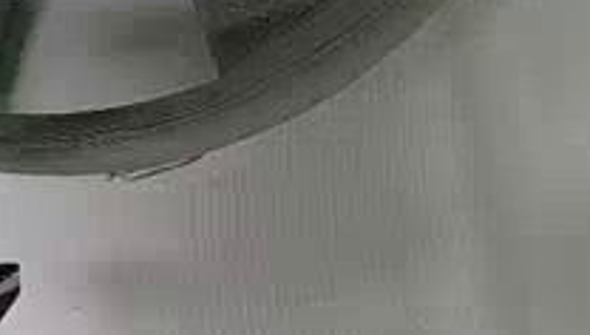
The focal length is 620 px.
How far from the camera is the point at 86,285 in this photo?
0.201 meters

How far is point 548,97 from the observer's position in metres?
0.192

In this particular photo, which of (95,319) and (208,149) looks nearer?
(208,149)

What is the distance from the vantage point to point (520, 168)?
0.633 ft

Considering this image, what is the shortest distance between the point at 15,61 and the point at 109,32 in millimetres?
33

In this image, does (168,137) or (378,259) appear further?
(378,259)

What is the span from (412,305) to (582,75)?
3.53 inches

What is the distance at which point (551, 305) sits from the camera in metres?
0.192

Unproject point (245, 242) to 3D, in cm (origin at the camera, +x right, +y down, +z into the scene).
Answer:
(-1.6, 2.4, 19.8)

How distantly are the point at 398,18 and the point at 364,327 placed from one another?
3.85 inches

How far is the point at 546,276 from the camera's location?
0.192 metres

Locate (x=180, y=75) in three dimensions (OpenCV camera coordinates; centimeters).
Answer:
(-3.7, -3.0, 19.5)

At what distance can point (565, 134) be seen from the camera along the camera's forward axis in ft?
0.630

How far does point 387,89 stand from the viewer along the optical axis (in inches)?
7.70

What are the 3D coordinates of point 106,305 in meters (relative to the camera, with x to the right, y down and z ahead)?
(-0.061, 0.045, 0.201)

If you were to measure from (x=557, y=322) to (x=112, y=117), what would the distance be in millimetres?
145

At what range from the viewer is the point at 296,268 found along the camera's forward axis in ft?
0.646

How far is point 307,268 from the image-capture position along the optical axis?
0.197m

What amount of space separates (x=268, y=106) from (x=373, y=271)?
0.234 ft
